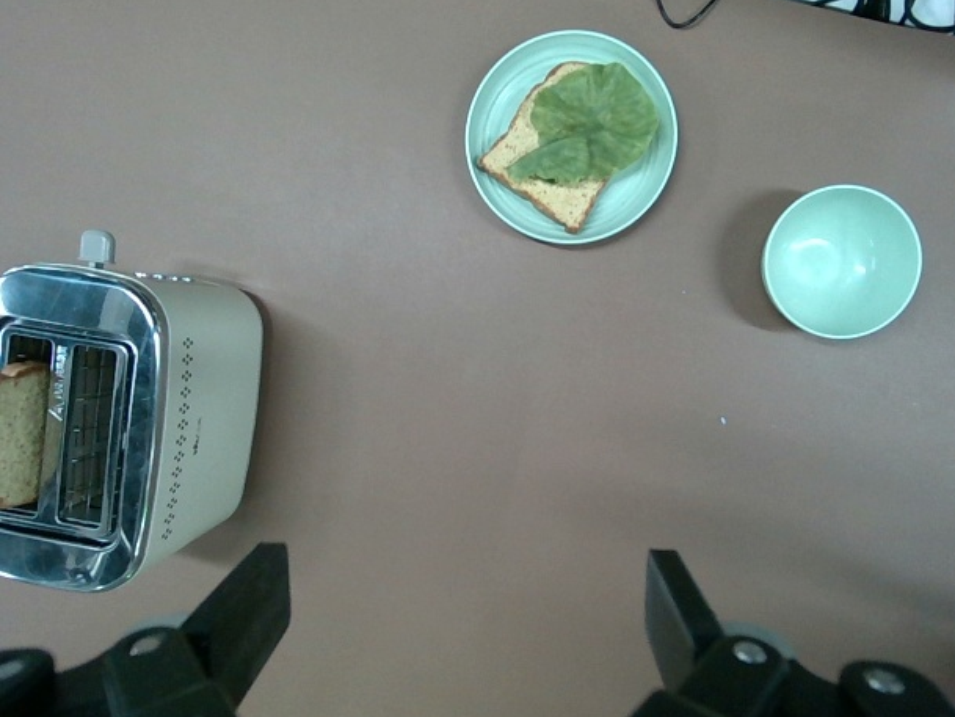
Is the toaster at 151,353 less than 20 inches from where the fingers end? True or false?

true

